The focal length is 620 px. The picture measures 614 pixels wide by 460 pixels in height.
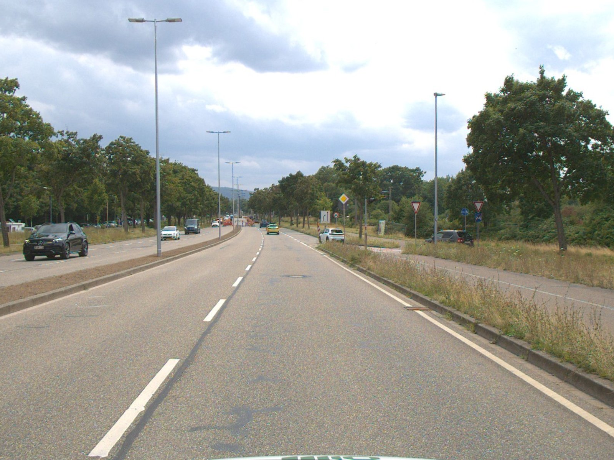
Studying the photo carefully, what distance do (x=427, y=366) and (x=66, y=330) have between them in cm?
526

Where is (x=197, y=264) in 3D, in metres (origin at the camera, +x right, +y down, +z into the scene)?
(-4.38, 1.30, 24.66)

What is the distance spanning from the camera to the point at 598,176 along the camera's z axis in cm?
3843

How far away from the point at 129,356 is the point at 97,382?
1.20m

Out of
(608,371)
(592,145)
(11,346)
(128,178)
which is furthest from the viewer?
(128,178)

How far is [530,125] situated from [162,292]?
96.1 ft

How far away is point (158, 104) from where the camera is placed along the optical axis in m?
27.9

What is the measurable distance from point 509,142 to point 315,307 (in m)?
37.0

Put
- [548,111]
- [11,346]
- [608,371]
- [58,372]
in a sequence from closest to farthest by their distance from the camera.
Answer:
[608,371], [58,372], [11,346], [548,111]

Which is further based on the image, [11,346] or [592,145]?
[592,145]

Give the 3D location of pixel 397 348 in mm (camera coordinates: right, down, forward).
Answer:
(1159, 1444, 7933)

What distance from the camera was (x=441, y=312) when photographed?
11147 millimetres

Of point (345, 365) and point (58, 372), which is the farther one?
point (345, 365)

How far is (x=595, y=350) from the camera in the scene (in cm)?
632

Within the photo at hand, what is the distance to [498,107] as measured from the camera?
131ft

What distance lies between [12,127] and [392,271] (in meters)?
31.8

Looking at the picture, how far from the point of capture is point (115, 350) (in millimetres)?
7571

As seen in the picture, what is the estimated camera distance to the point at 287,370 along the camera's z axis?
664 centimetres

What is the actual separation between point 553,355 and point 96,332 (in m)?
6.07

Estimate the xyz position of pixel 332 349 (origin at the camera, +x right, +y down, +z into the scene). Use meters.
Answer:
(0.32, 1.45, 7.87)

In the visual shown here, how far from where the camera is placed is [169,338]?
8.46 m

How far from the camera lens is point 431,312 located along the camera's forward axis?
11.4 metres

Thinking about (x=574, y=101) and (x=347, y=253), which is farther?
(x=574, y=101)
